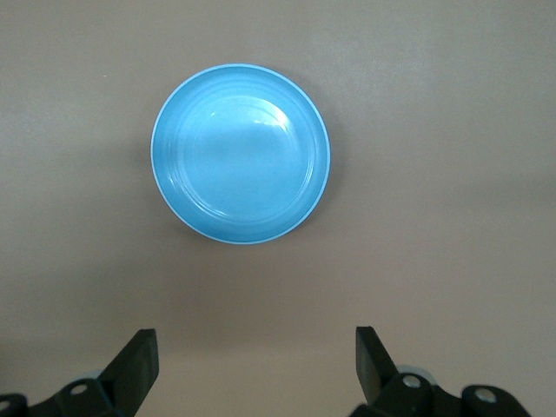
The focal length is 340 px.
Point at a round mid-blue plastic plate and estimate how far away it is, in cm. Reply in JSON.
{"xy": [240, 149], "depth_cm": 38.4}
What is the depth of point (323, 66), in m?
0.361
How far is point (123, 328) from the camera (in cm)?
46.5
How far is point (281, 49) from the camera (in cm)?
35.8
